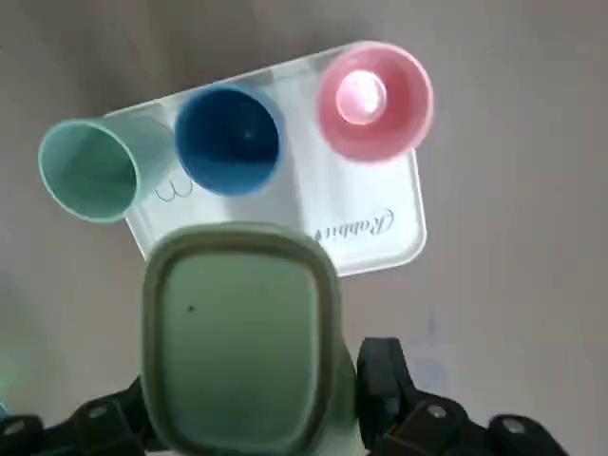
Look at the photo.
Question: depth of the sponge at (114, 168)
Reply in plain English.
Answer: I'd need a view that shows the sponge, and this one doesn't.

Question: Measure pixel (19, 325) to the dull green cup at (89, 170), straight line. Reply in plain English.
Answer: The actual distance between pixel (19, 325) and the dull green cup at (89, 170) is close to 30.0 centimetres.

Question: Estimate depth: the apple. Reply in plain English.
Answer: I don't see any apple in this image.

Question: Give a pixel on the blue cup, and its distance along the optical axis in cm.
Answer: (227, 140), 34.3 centimetres

Question: Is pixel (69, 180) more remote from the camera than the white tray at (376, 233)? True or false?
Answer: False

